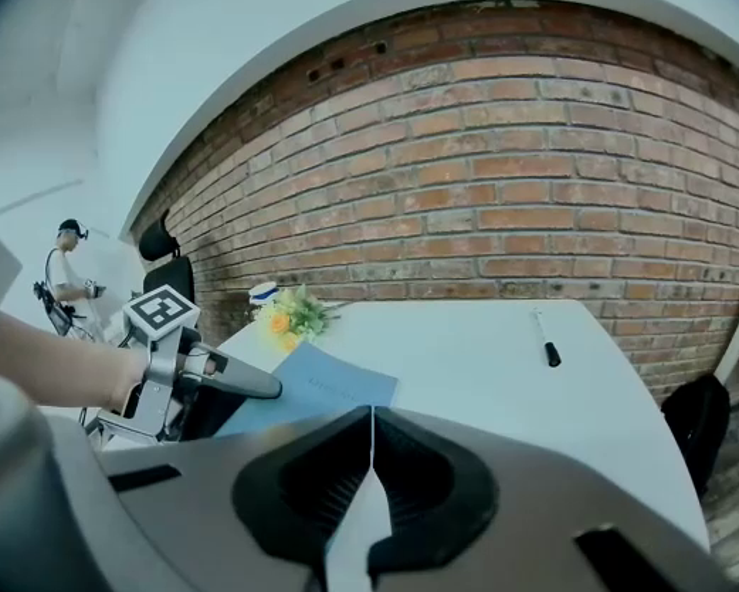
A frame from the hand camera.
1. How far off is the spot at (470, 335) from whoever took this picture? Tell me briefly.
I'd say 33.7 cm.
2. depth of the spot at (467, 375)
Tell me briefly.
Approximately 26.2 cm.
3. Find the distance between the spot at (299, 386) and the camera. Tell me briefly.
24.9 cm from the camera.
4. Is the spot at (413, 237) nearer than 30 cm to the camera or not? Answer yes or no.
No
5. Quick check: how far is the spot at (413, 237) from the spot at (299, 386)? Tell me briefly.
approx 44.3 cm
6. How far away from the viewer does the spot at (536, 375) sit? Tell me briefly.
22.6 cm from the camera.
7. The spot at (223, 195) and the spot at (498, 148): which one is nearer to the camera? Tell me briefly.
The spot at (498, 148) is nearer the lens.
